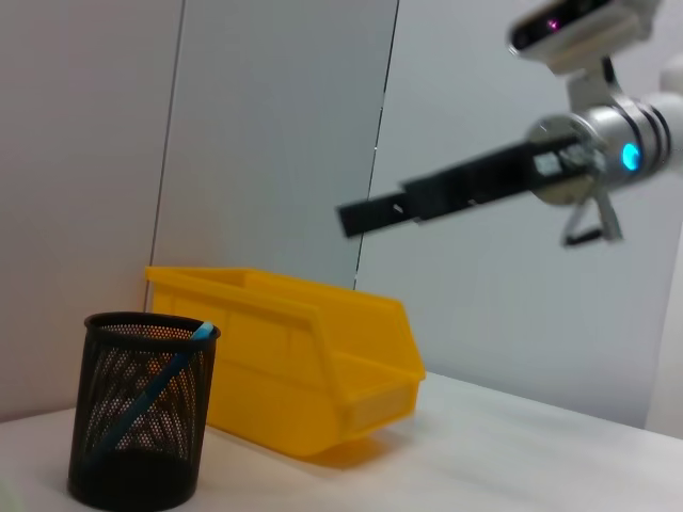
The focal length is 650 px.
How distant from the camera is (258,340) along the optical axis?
508 mm

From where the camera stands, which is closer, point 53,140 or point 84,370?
point 84,370

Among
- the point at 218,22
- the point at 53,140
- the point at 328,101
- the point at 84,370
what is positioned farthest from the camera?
the point at 328,101

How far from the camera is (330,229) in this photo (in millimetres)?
867

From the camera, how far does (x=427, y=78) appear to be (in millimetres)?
902

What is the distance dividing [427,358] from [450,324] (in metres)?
0.060

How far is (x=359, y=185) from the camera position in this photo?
0.917m

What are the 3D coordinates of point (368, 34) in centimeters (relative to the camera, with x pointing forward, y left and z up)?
(86.4, -4.5, 29.7)

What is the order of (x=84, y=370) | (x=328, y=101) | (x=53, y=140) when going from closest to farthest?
(x=84, y=370)
(x=53, y=140)
(x=328, y=101)

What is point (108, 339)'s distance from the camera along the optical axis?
37.3 centimetres

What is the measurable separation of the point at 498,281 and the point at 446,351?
12.2 cm

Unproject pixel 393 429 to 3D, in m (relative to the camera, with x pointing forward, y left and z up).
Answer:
(0.613, -0.055, -0.161)

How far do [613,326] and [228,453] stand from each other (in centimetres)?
52.8

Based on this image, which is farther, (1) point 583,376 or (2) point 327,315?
(1) point 583,376

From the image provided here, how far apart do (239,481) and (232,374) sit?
0.099m

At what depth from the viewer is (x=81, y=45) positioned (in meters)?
0.500

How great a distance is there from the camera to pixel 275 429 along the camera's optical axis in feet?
1.652

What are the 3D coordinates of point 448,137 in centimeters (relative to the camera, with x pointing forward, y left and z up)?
(89.1, -15.6, 16.6)

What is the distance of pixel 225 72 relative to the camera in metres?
0.641

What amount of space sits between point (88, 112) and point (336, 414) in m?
0.303

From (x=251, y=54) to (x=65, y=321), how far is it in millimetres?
323

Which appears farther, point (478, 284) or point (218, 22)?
point (478, 284)

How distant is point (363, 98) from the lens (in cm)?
88.2
